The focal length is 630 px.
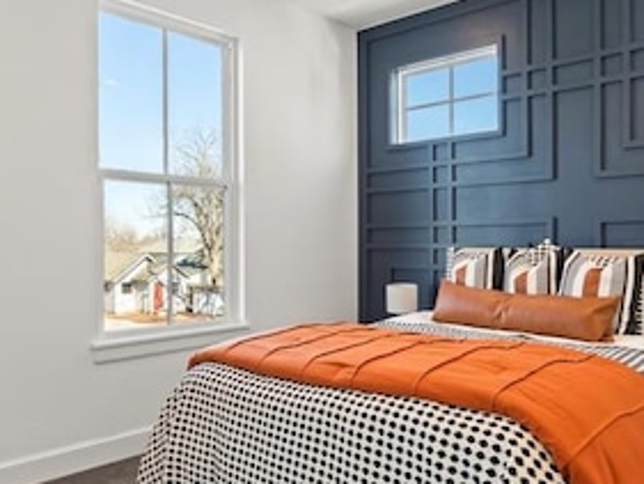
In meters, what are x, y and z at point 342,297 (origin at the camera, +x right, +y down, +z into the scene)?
(0.18, 0.43, 4.82)

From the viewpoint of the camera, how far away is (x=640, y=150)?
134 inches

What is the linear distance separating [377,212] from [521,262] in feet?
4.98

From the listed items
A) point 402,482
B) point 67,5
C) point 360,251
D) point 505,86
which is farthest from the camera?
point 360,251

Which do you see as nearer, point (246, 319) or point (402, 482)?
point (402, 482)

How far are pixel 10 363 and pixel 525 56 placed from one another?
3.37m

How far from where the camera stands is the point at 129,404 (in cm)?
358

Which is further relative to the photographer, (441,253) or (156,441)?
(441,253)

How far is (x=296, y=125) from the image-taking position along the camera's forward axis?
4499 millimetres

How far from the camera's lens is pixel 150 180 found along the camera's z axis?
3759mm

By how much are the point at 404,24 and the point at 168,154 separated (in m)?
2.01

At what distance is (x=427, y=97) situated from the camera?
461 cm

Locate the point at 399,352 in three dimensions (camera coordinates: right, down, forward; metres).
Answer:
(0.28, 0.38, 2.16)

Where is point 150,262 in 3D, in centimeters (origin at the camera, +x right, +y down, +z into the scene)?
(-98, 13, 379)

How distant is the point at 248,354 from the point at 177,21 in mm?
2356

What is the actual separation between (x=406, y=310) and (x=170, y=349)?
1505mm

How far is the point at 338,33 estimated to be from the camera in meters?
4.82

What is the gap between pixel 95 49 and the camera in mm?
3483

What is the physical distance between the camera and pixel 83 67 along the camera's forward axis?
3.44 m

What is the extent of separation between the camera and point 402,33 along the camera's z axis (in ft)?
15.3

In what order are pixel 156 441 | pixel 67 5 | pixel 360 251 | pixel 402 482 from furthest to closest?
pixel 360 251
pixel 67 5
pixel 156 441
pixel 402 482

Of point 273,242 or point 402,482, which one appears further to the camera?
point 273,242

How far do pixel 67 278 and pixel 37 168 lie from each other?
565mm
